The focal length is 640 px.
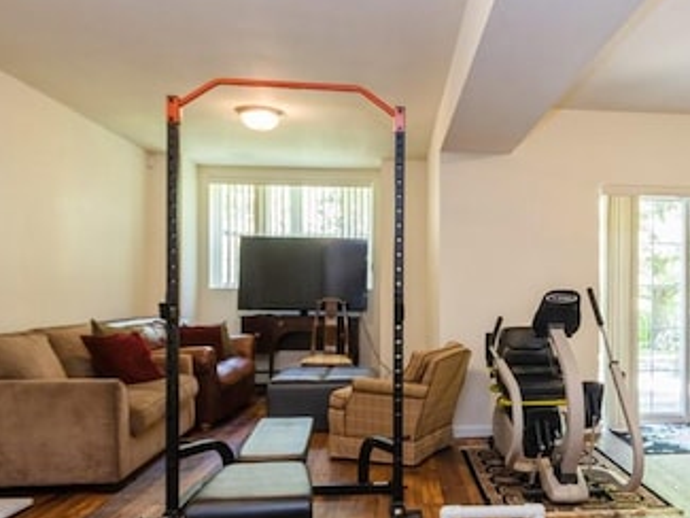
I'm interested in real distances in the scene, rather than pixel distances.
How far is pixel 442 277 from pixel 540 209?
0.94 metres

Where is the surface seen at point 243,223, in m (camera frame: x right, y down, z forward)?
(-1.11, -0.39, 7.70)

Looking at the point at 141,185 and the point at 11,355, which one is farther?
the point at 141,185

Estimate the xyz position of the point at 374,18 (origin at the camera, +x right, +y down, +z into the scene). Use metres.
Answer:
(0.18, -1.26, 3.43)

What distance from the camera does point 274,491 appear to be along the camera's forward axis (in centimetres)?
199

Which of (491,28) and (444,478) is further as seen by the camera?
(444,478)

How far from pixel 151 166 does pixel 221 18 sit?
13.0ft

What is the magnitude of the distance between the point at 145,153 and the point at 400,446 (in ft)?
16.5

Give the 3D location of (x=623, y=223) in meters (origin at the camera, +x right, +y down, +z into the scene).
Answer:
(2.34, -0.30, 5.05)

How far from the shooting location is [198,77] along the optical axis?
458 cm

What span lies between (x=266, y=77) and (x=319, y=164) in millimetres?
2880

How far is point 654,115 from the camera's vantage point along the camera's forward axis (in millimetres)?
4860

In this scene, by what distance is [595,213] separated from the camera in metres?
4.81

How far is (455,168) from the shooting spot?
16.1 feet

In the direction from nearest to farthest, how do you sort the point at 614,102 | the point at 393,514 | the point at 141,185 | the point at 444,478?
the point at 393,514 < the point at 444,478 < the point at 614,102 < the point at 141,185

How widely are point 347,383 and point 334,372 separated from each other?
408mm

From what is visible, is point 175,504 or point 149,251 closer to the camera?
point 175,504

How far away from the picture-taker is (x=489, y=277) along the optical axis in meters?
4.83

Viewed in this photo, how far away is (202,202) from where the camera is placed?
25.3 ft

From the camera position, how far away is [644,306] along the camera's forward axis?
16.7 feet

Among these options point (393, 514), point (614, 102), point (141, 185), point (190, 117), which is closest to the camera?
point (393, 514)

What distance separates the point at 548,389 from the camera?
11.8 ft

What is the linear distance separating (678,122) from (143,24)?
3.92m
